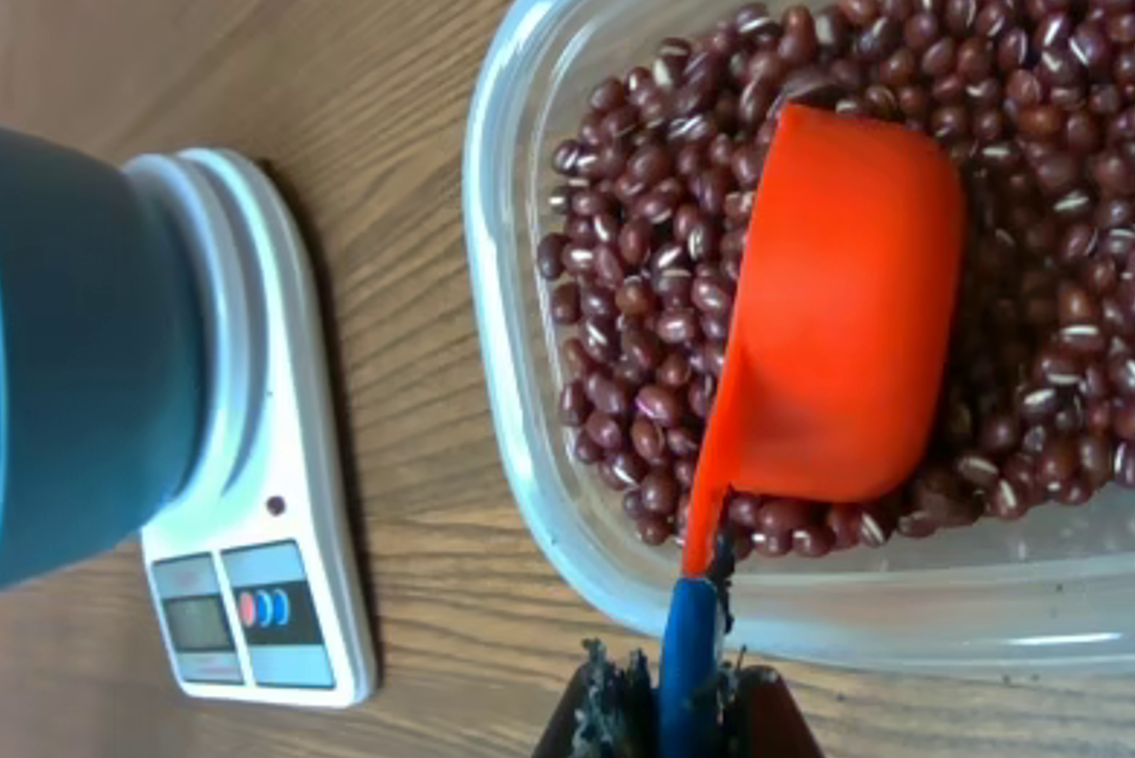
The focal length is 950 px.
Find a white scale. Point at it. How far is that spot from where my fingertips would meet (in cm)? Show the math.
Where the fingertips would meet: at (707, 717), depth ~ 9.5 cm
White scale: at (248, 553), depth ~ 35.3 cm
Ahead = object depth - fingertip depth = 35.3 - 9.5 = 25.8 cm
Right of the fingertips ~ -17.3 cm
Down from the fingertips ~ 3.4 cm
Total distance = sqrt(ahead**2 + right**2 + down**2) = sqrt(25.8**2 + (-17.3)**2 + 3.4**2) = 31.2 cm
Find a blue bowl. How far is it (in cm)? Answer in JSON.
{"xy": [42, 315], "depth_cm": 27.3}
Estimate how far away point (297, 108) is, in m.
0.361
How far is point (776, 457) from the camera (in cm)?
13.7
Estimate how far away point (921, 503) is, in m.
0.155
